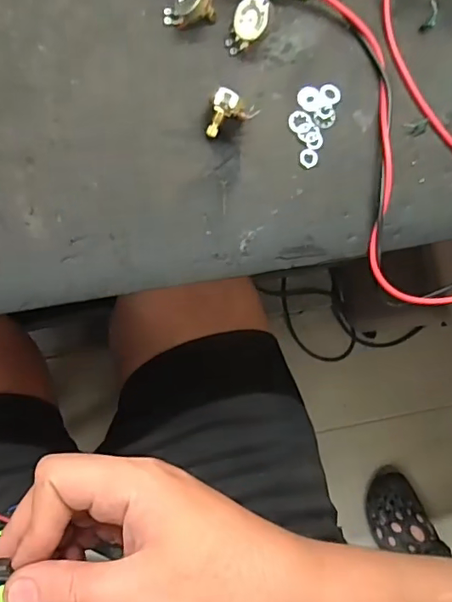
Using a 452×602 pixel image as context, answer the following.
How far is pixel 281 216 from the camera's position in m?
0.348

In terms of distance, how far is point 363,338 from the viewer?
1198 mm

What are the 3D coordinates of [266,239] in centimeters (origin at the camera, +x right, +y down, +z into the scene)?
(2.4, -3.8, 34.1)

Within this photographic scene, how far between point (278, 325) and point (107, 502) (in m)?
0.934

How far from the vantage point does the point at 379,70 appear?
38.1 cm

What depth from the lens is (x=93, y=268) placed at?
310 mm

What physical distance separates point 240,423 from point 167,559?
0.757ft

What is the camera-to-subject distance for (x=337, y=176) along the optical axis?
1.191 feet

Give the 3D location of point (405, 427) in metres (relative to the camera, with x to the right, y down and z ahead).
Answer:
(0.402, 0.293, 1.225)

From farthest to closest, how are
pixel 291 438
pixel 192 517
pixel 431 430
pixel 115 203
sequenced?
pixel 431 430
pixel 291 438
pixel 115 203
pixel 192 517

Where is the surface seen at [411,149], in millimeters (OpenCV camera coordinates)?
(121, -99, 379)

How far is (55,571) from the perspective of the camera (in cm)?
22.1

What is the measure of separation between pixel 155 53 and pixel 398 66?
16.4 centimetres

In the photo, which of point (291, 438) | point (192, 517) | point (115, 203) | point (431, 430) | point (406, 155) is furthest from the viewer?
point (431, 430)

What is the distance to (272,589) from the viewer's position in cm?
22.8

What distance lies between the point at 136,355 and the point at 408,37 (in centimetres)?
33.1

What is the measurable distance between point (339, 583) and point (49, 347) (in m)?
0.871

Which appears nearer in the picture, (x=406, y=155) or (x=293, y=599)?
(x=293, y=599)

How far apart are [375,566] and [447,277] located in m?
0.645

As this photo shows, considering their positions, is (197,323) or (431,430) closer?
(197,323)

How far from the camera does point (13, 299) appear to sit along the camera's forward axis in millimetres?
294

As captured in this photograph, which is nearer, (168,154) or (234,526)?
(234,526)

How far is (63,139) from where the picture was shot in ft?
1.041
